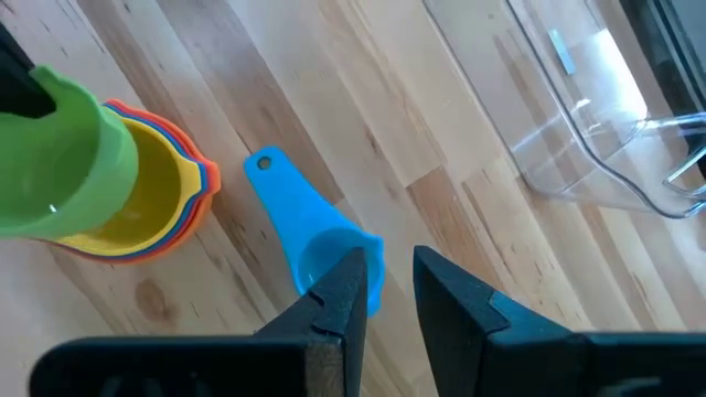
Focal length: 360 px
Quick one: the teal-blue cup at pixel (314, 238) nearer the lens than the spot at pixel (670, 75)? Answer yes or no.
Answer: Yes
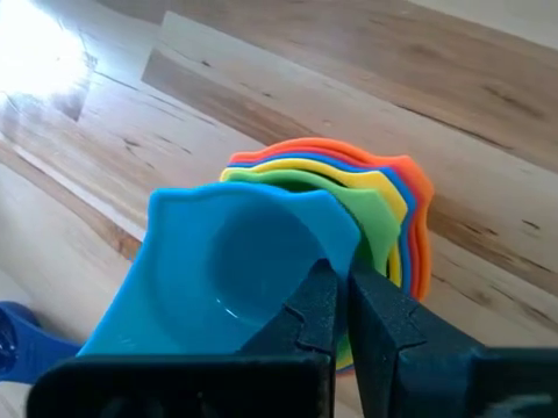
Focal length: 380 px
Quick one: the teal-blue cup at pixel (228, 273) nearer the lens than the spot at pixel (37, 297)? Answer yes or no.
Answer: Yes
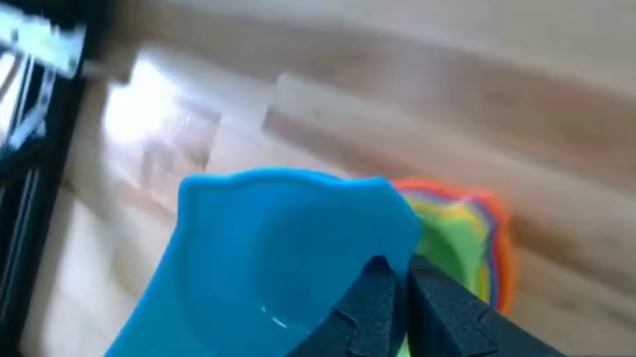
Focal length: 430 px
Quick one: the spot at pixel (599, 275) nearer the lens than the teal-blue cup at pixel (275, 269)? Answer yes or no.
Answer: No
